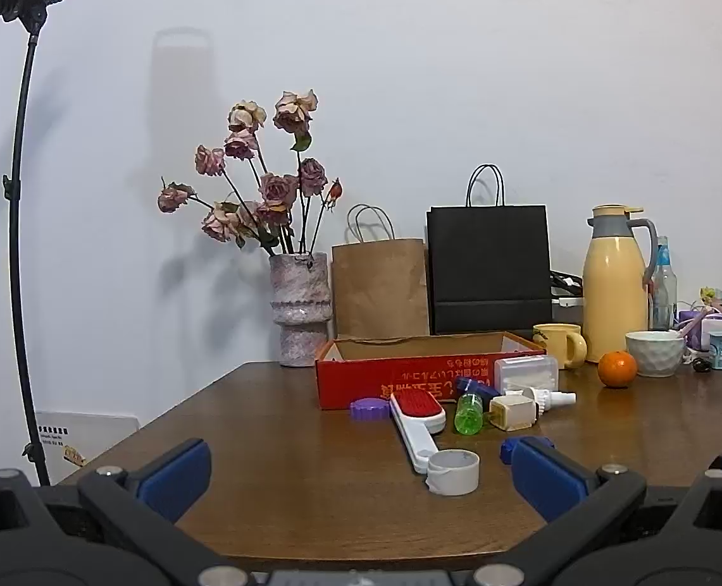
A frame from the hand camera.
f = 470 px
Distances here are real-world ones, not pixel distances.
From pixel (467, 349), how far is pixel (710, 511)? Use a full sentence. Measured point to point, pixel (467, 349) and pixel (710, 511) are 801 mm apart.
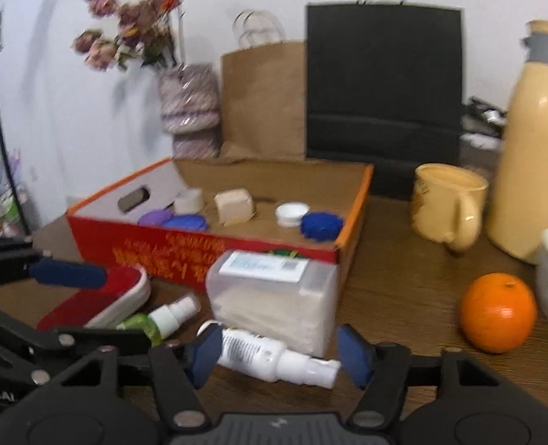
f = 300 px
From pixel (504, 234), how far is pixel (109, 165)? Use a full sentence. Measured point to point, pixel (504, 234) and pixel (109, 165) are 1090 mm apart.
